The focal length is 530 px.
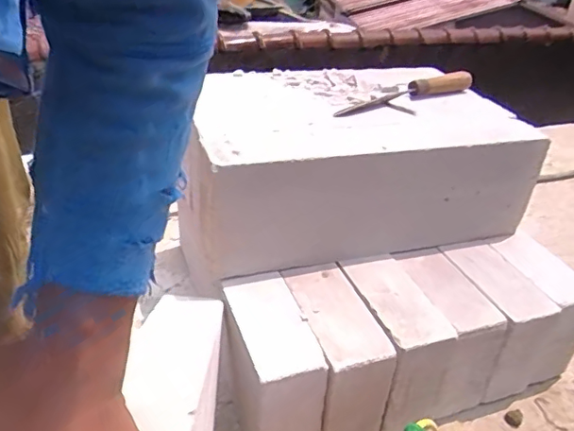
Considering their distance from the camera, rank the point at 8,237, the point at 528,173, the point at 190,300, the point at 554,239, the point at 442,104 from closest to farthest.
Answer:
the point at 8,237, the point at 190,300, the point at 528,173, the point at 442,104, the point at 554,239

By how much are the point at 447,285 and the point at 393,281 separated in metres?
0.095

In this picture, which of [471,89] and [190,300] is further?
[471,89]

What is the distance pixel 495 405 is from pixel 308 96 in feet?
2.129

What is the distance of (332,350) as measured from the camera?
74.5 cm

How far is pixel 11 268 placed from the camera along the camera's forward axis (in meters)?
0.470

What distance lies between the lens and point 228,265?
33.18 inches

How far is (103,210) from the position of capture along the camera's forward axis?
31.0cm

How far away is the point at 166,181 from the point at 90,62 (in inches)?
3.27

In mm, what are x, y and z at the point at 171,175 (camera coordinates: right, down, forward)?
(-74, -26, 342)

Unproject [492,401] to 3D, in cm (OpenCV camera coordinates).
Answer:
(35.7, 32.3, 92.6)

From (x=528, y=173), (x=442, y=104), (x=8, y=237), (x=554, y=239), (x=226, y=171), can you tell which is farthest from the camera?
(x=554, y=239)

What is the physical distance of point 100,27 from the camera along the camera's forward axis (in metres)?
0.285

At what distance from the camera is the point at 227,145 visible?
2.600 ft

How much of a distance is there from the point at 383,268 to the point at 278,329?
0.759ft

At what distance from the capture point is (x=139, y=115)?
12.30 inches

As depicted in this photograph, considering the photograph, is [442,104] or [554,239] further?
[554,239]

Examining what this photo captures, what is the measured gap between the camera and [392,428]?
0.848m

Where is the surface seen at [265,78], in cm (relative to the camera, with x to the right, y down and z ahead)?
(-4.3, -27.5, 107.1)

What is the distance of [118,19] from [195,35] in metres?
0.047

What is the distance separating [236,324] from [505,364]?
46.1 cm

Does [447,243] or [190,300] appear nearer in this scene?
[190,300]

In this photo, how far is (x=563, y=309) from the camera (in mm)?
859
